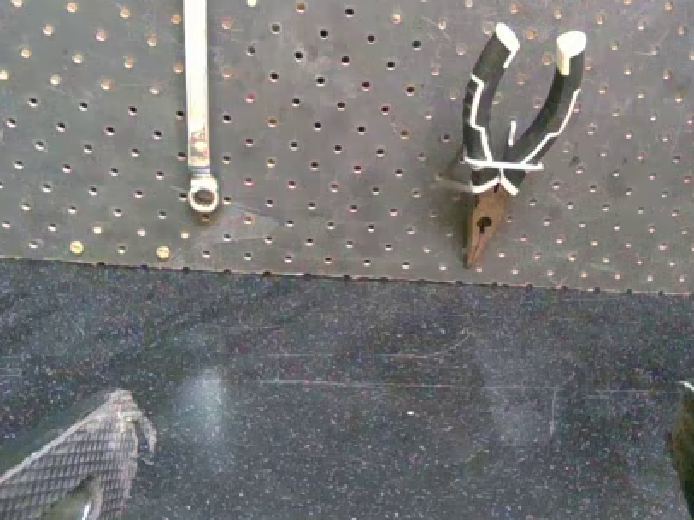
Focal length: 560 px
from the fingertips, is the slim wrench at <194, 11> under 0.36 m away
Yes.
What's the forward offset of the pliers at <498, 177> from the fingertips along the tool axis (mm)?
Ignoring sideways offset, the pliers at <498, 177> is ahead of the fingertips along the approach axis by 229 mm.
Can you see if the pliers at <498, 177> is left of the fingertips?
No.
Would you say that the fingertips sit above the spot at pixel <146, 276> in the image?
No.
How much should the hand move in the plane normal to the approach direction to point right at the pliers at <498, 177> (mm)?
To center the pliers at <498, 177> on the tool axis, the gripper moves 47 mm right and 49 mm down.
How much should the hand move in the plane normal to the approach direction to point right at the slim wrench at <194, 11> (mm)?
In the end effector's frame, pointing the fingers straight at the slim wrench at <194, 11> calls for a shift of 116 mm left and 41 mm up.
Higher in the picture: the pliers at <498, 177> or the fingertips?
In the picture, the pliers at <498, 177> appears higher than the fingertips.
